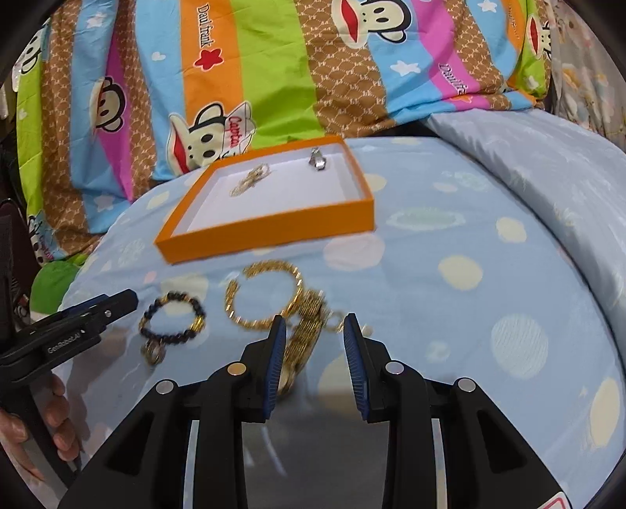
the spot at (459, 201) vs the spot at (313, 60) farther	the spot at (313, 60)
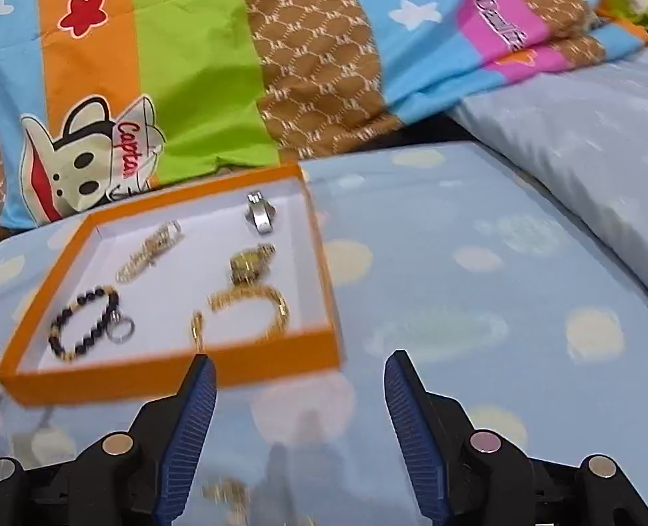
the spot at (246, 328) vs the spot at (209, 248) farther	the spot at (209, 248)
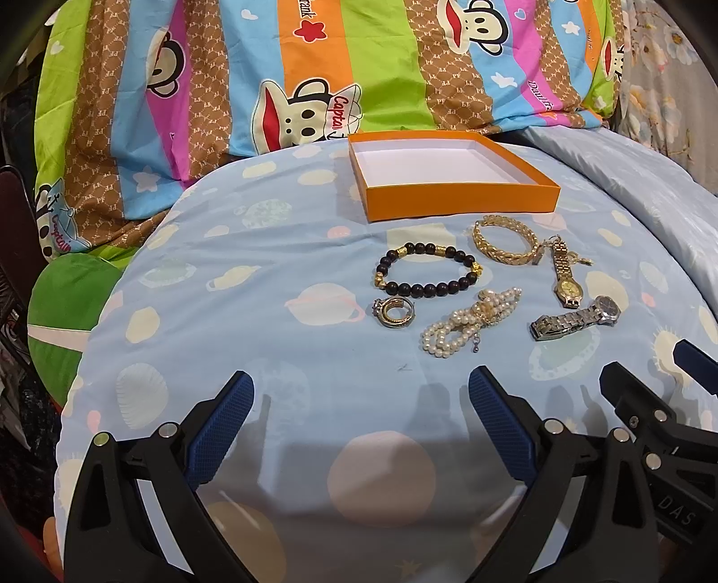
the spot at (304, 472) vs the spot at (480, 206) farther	the spot at (480, 206)
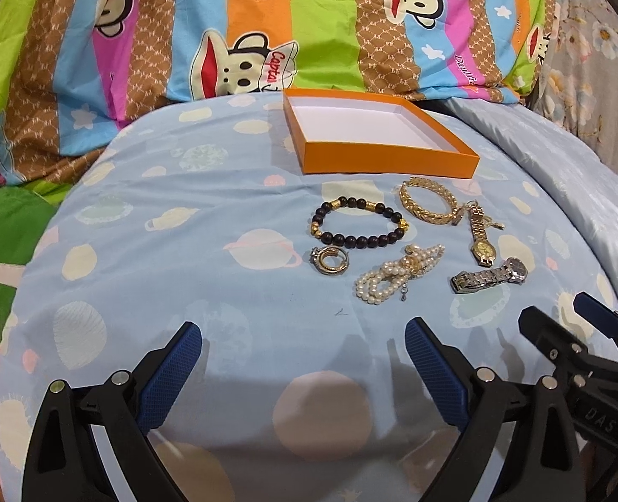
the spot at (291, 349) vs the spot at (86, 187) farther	the spot at (86, 187)
